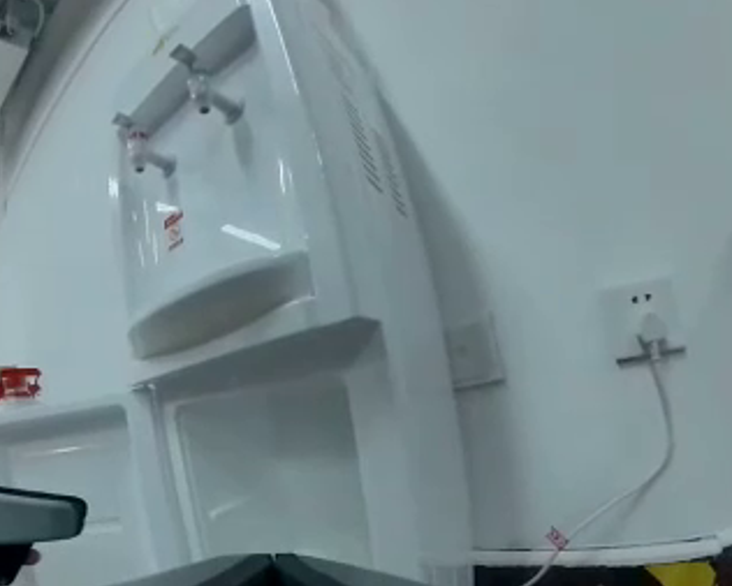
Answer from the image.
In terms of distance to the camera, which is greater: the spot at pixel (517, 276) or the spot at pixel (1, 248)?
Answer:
the spot at pixel (1, 248)
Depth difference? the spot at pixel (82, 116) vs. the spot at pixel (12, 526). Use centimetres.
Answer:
approx. 108.8cm
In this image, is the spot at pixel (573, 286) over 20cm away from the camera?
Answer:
yes
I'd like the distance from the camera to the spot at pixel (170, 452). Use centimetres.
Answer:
approx. 33.3cm
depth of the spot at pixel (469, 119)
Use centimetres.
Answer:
approx. 51.5cm
